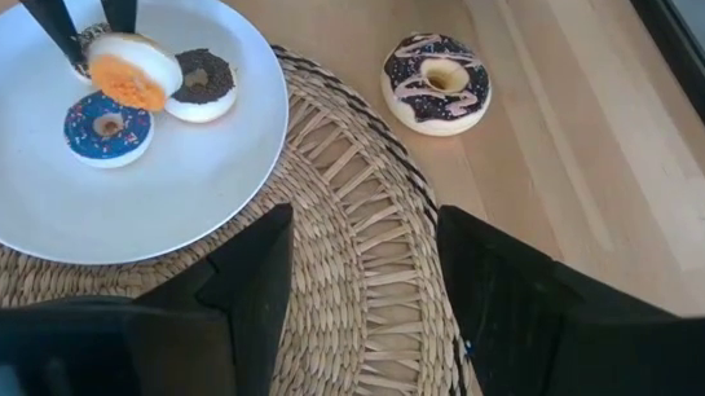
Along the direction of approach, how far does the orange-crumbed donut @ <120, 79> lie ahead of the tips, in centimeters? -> 12.1 cm from the fingertips.
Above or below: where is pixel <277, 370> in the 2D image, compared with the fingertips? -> Pixel <277, 370> appears below the fingertips in the 2D image.
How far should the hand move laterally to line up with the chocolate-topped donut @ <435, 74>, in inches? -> About 2.6 in right, I think.
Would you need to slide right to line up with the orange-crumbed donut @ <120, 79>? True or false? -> False.
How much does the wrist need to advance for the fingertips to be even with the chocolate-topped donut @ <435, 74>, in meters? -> The chocolate-topped donut @ <435, 74> is 0.217 m ahead.
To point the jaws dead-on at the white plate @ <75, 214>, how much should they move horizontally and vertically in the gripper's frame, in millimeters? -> Move 156 mm left and 55 mm down.
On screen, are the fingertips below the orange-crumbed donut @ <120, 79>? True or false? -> True.
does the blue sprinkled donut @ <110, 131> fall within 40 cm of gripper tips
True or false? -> True.
